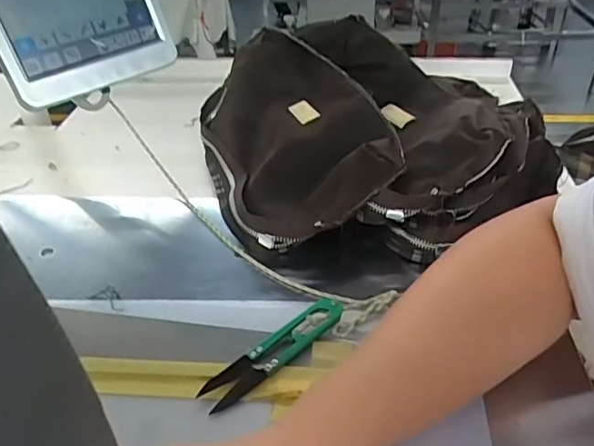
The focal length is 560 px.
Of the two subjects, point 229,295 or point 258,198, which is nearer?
point 229,295

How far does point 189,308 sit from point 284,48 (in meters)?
0.27

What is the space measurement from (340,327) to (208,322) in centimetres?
8.8

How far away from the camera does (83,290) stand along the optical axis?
39.8cm

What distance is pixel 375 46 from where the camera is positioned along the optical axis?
544 millimetres

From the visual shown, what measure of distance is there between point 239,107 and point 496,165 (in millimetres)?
243

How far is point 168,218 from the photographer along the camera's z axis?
45.9cm

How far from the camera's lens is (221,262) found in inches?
16.48

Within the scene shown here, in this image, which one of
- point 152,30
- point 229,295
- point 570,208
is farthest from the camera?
point 152,30

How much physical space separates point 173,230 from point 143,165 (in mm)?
138

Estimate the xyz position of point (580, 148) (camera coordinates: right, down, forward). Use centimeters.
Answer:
(37.0, -9.7, 72.4)

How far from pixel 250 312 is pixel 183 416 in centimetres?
8.5

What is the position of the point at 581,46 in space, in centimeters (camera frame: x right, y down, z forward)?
(113.6, -70.2, 221.9)

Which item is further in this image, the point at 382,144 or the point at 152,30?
the point at 152,30

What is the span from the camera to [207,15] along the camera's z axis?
2192 millimetres

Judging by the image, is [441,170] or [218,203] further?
[218,203]

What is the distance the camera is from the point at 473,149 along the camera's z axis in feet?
1.35

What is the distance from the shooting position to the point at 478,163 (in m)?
0.41

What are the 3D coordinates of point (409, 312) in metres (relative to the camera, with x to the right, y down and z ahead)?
(0.061, 0.048, 0.302)

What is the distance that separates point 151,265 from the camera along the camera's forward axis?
0.42 meters

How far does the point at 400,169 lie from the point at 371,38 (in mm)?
178

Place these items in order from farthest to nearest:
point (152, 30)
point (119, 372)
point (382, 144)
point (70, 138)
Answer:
point (70, 138) → point (152, 30) → point (382, 144) → point (119, 372)

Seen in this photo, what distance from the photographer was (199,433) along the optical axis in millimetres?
309
